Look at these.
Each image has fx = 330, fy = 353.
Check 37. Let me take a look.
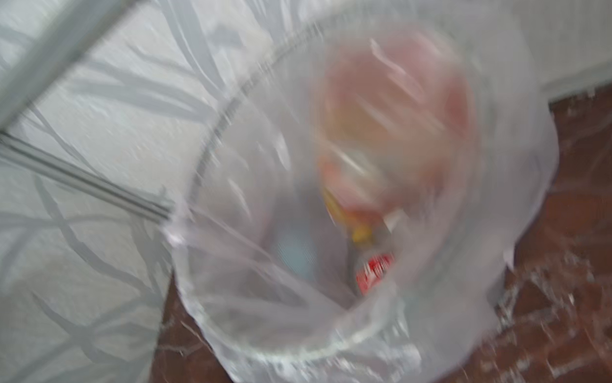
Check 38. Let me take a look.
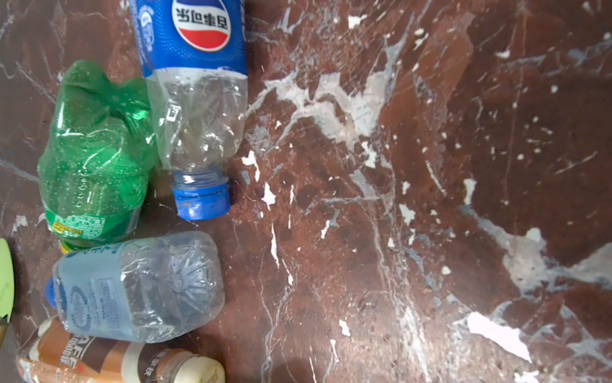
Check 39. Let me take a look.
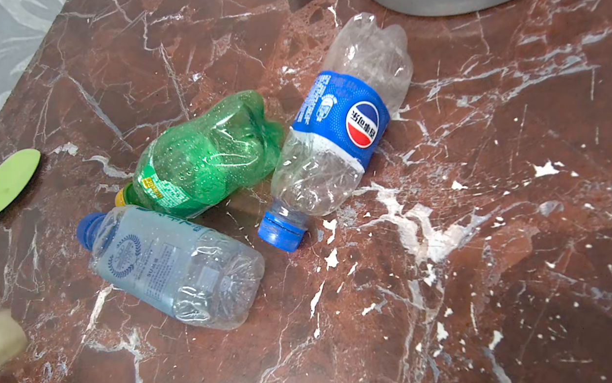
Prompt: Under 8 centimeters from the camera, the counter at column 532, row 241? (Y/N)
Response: N

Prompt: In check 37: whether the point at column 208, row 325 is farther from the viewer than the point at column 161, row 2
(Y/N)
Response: N

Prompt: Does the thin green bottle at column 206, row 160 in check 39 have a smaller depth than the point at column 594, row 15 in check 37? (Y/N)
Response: Y

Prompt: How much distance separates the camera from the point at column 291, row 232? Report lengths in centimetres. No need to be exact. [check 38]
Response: 19

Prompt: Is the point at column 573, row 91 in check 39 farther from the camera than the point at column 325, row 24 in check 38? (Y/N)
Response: Y

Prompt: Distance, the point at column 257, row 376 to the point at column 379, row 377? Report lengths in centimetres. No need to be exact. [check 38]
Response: 9

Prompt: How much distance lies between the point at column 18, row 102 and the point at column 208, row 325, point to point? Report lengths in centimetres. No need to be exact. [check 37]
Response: 56

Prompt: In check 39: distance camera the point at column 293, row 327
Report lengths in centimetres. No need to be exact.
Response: 22

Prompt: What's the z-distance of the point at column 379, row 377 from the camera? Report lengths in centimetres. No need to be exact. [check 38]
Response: 16

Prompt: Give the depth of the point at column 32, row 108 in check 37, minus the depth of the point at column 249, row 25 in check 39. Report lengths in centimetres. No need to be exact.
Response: 23

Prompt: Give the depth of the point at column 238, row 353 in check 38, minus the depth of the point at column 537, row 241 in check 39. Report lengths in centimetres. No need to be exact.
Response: 4

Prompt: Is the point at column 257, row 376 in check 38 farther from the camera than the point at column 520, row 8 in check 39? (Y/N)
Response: N

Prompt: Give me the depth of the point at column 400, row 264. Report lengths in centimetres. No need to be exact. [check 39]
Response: 21

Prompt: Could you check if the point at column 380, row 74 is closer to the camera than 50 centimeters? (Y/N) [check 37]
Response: Y

